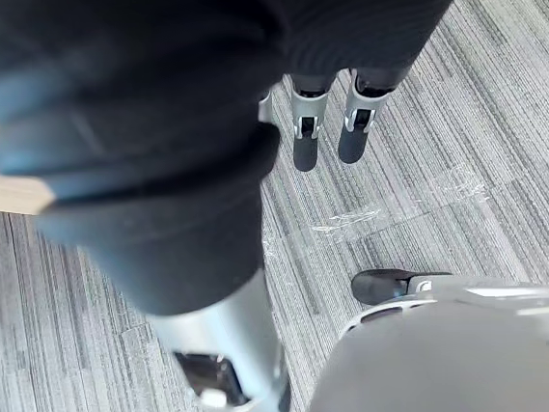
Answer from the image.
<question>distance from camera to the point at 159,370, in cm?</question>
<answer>71.9 cm</answer>
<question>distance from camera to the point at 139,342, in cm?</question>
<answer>75.2 cm</answer>
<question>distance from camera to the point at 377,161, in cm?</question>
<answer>58.7 cm</answer>
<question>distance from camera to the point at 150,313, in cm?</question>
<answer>6.6 cm</answer>
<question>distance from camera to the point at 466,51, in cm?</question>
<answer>55.8 cm</answer>
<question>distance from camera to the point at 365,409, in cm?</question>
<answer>15.8 cm</answer>
